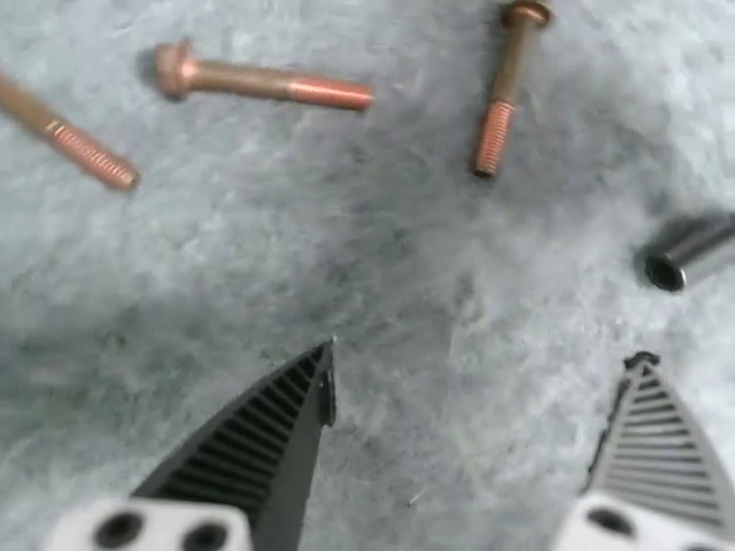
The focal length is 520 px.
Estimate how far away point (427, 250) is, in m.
0.191
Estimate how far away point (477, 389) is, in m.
0.186
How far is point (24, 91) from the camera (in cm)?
17.1
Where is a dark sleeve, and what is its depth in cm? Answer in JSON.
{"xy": [689, 251], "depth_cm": 19.3}
